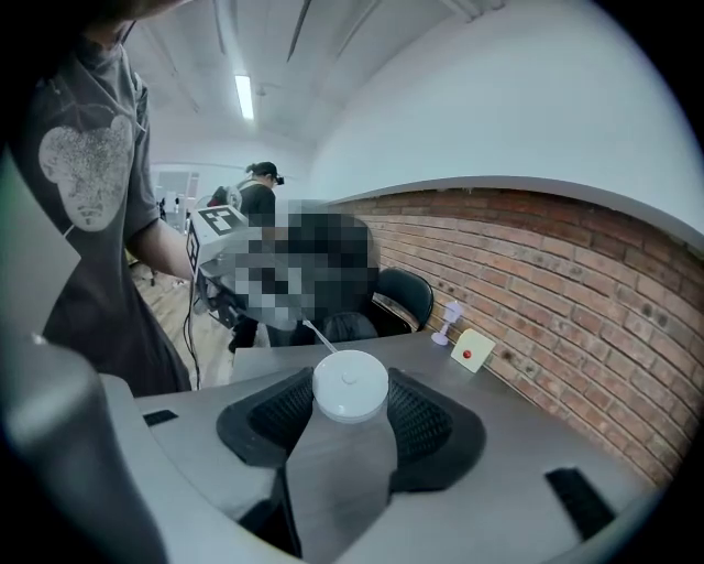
How far does the camera sit from pixel (x=329, y=183)? No need to be exact. -> Its depth is about 2.02 m.
How far does the camera sit from the tape measure @ (x=350, y=382)? No need to be exact. -> Its depth is about 0.10 m.
How far does the camera sit from pixel (x=360, y=141)? No need to be exact. -> Its depth is about 1.33 m.
